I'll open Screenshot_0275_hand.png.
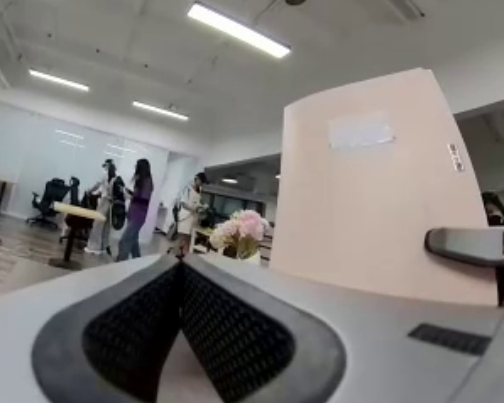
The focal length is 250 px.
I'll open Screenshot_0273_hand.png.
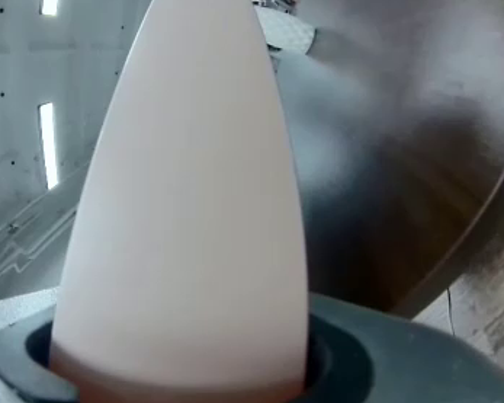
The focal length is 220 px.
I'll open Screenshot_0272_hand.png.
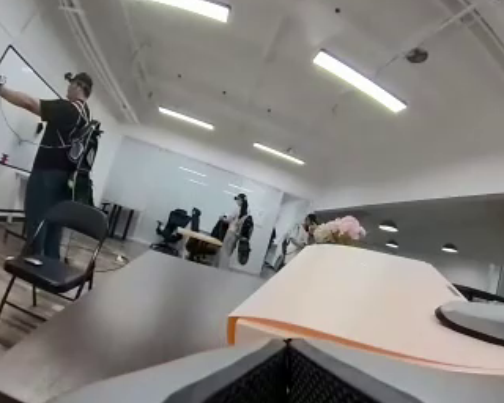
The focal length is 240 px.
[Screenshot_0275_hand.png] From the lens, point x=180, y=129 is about five hundred eighty-three centimetres away.
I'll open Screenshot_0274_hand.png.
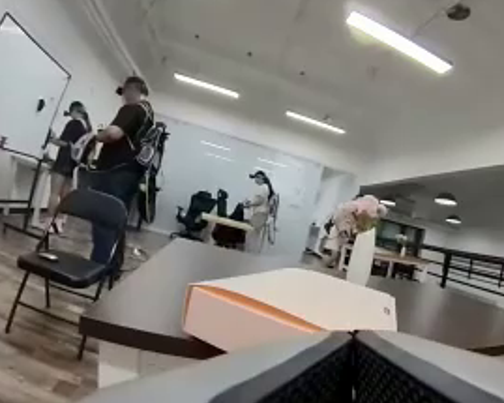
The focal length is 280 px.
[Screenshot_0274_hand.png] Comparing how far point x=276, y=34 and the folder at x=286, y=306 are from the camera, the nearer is the folder at x=286, y=306.
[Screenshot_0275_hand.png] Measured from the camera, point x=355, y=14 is two hundred seventy-seven centimetres away.
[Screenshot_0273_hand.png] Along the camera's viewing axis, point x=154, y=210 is five centimetres out.
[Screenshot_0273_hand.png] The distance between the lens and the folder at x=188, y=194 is five centimetres.
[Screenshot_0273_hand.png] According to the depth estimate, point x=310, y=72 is thirty-nine centimetres from the camera.
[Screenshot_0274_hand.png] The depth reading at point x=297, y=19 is three hundred seventy-one centimetres.
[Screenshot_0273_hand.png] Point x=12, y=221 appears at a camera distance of one hundred sixty-two centimetres.
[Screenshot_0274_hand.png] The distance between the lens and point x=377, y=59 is three hundred eighty-two centimetres.
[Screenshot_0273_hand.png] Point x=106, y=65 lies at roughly three hundred thirty-eight centimetres from the camera.
